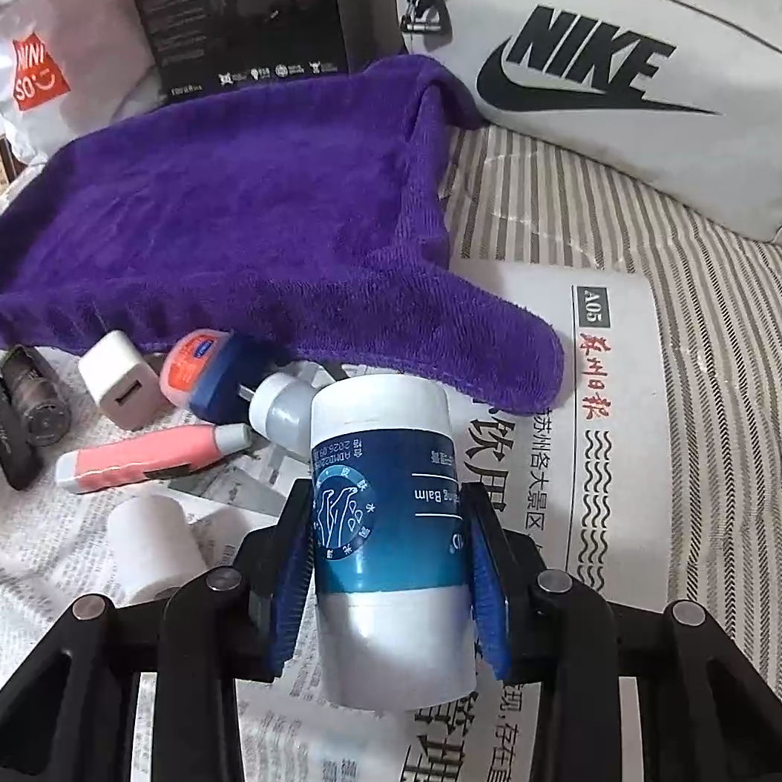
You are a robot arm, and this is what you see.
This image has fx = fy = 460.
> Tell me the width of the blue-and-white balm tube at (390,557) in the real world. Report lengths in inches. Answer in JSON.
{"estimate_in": 1.2}
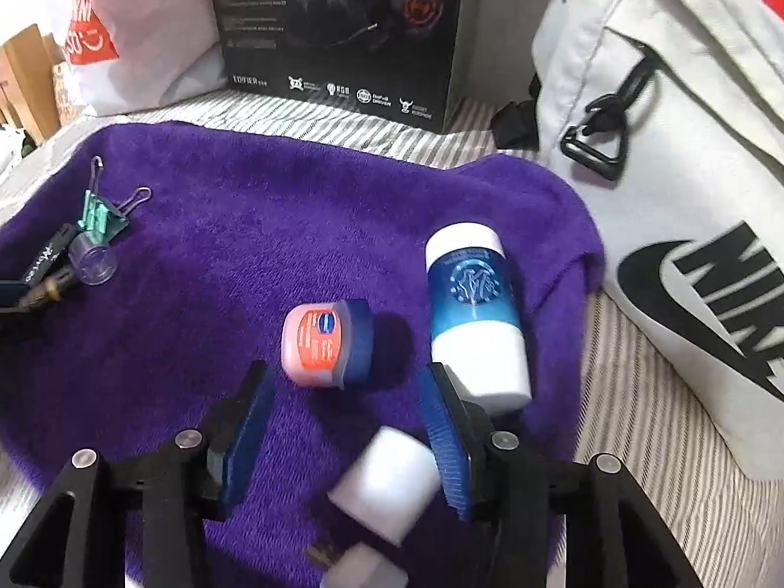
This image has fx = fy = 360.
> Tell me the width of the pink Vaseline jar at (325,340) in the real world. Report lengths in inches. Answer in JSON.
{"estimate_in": 1.4}
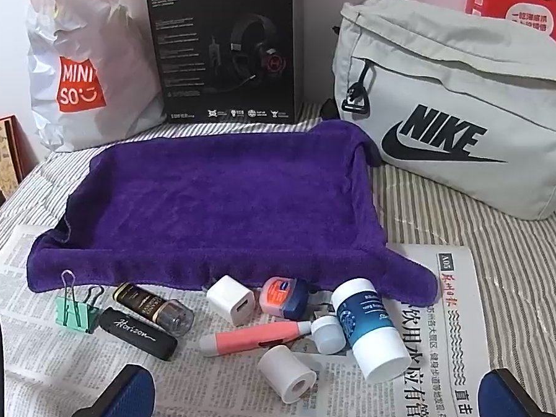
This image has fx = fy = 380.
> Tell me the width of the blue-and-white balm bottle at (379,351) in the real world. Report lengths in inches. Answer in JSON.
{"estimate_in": 1.4}
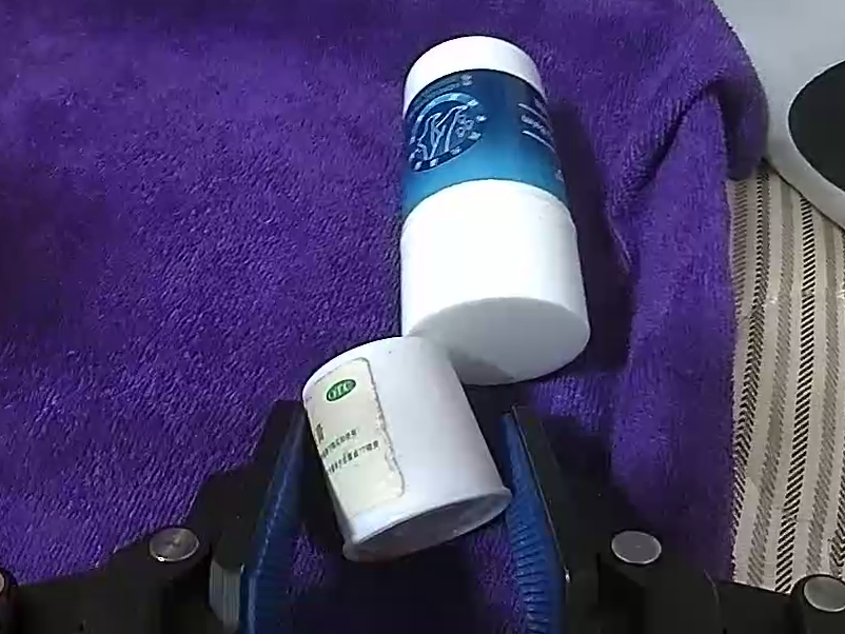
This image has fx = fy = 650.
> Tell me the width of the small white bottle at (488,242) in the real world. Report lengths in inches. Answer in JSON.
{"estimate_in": 1.3}
